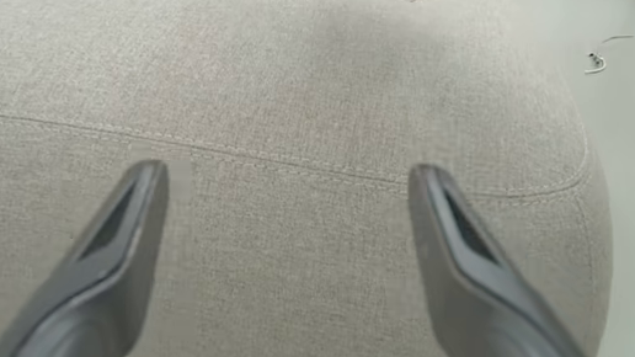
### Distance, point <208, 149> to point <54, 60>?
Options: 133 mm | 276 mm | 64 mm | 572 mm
133 mm

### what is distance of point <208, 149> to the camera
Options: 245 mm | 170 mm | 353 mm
353 mm

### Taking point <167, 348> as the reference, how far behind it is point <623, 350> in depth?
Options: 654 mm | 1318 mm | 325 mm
325 mm

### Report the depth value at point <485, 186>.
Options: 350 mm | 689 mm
350 mm

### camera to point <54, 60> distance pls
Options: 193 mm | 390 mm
390 mm

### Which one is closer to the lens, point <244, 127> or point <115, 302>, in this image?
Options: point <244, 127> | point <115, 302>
point <115, 302>

